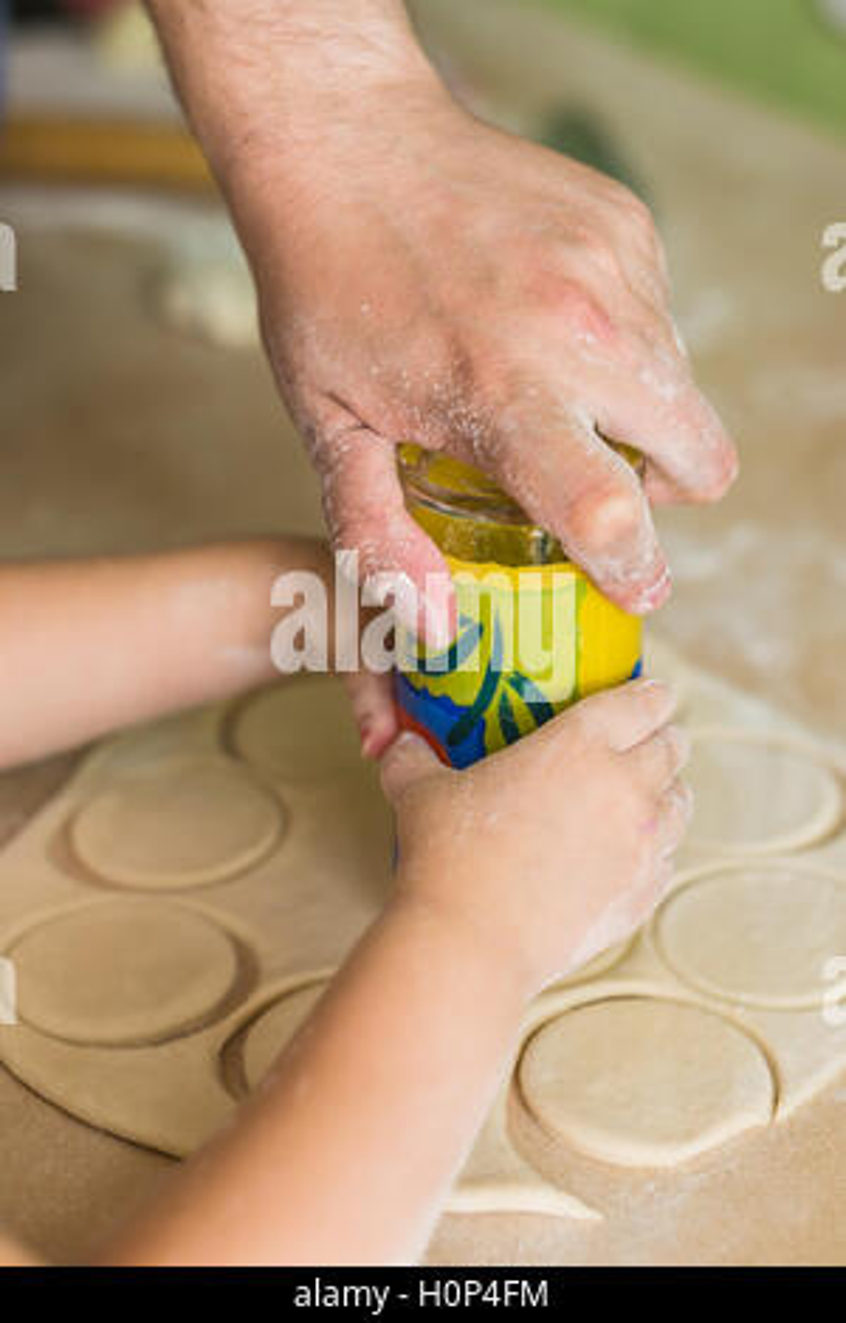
For this image, determine the depth of the dough round at pixel (644, 1081).
[A] 0.762 metres [B] 0.413 metres [C] 0.223 metres
Answer:
A
Give the true size of the dough round at pixel (644, 1081) along its longest axis.
[A] 0.018 metres [B] 0.075 metres [C] 0.037 metres [D] 0.009 metres
Answer:
B
